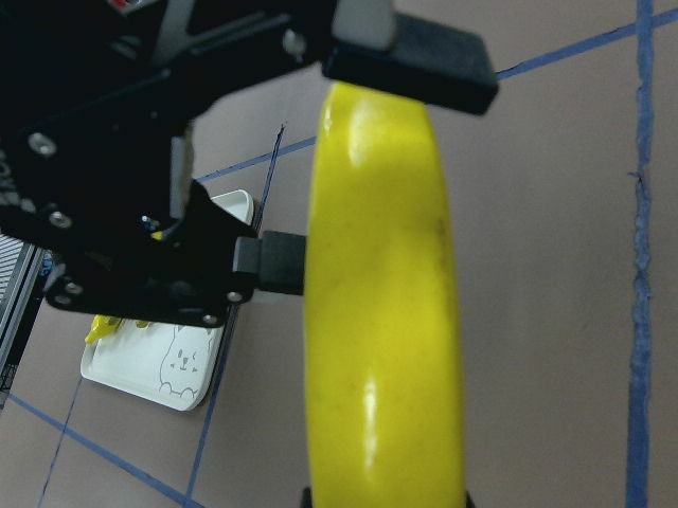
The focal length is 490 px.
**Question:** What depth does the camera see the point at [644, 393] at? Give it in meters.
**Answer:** Its depth is about 0.254m.

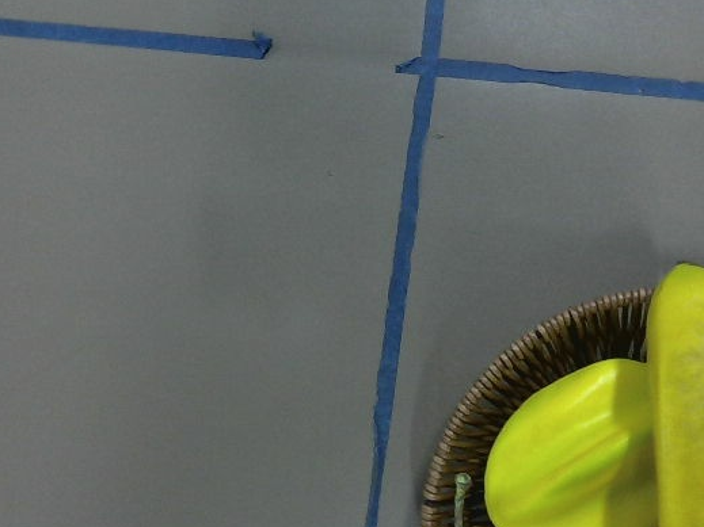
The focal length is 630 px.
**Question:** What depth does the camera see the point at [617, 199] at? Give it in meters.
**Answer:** Its depth is about 0.325m.

